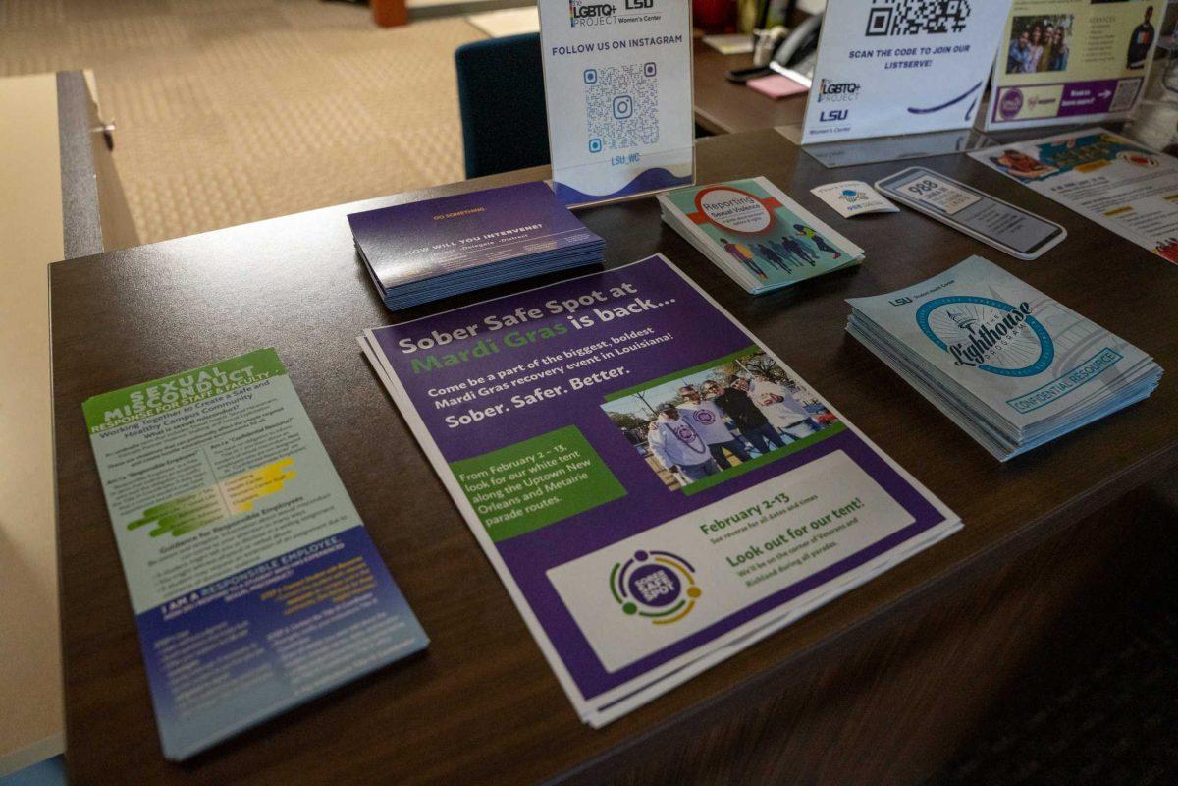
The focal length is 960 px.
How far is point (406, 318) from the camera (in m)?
0.63
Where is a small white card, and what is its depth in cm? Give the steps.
Pixel: (853, 198)
Edges: (811, 190), (899, 208)
Size in pixels = √((899 − 811)² + (208 − 190)²) = 90 px
Actual size ≈ 7.4 cm
Distance = focal length × actual size ÷ size in pixels = 960 × 7.4 ÷ 90 = 78.9 cm
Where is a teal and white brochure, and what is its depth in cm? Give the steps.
Pixel: (238, 550)
Edges: (178, 373), (291, 706)
Size in pixels = √((291 − 178)² + (706 − 373)²) = 352 px
Actual size ≈ 17.3 cm
Distance = focal length × actual size ÷ size in pixels = 960 × 17.3 ÷ 352 = 47.2 cm
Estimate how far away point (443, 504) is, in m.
0.51
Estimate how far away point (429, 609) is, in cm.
46.1
